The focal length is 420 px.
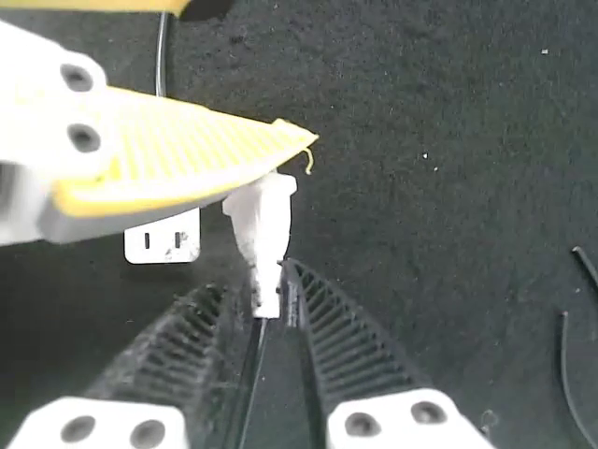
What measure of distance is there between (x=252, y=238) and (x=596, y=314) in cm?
21.7

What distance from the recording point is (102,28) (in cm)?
18.1

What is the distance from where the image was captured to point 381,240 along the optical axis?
0.693 ft

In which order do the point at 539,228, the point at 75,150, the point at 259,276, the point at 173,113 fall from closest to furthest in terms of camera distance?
the point at 75,150 < the point at 173,113 < the point at 259,276 < the point at 539,228

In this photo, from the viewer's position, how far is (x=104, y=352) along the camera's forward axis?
0.19m

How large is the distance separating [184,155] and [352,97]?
0.14 m

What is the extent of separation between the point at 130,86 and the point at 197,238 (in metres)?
0.07

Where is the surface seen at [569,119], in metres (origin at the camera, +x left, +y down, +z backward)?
(-0.148, -0.053, -0.229)

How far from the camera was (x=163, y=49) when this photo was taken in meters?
0.19

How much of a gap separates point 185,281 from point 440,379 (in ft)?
0.46

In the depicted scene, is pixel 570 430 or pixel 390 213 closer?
pixel 390 213

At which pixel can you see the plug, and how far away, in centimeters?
(261, 219), 12.8 centimeters

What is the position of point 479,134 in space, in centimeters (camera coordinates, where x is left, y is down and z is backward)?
(-9.5, -4.3, -21.9)

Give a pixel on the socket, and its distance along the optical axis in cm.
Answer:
(163, 245), 17.3 cm

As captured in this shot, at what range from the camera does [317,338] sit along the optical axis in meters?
0.10

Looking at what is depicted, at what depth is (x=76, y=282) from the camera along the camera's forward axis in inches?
7.27

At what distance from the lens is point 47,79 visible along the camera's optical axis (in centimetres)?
6.9

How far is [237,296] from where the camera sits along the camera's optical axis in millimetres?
113

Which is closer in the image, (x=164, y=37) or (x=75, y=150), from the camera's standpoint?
(x=75, y=150)
